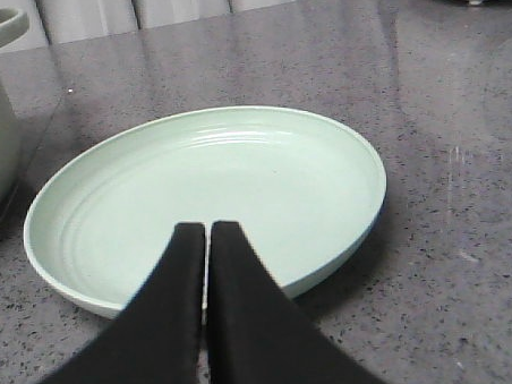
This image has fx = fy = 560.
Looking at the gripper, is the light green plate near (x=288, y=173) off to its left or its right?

right

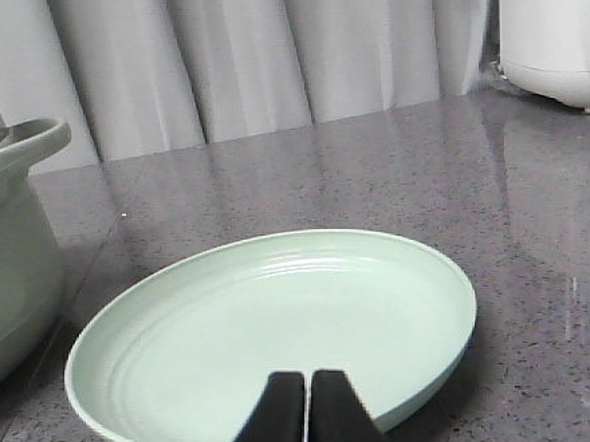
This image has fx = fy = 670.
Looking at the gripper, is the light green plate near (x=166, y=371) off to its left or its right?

left

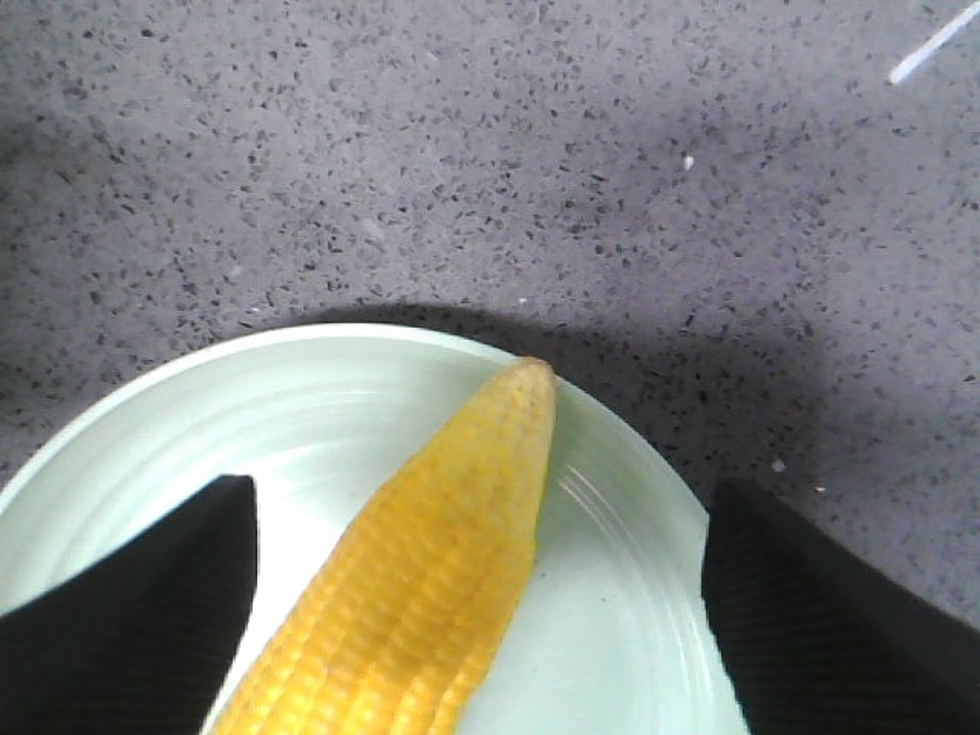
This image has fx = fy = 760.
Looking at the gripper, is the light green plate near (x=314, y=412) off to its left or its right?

left

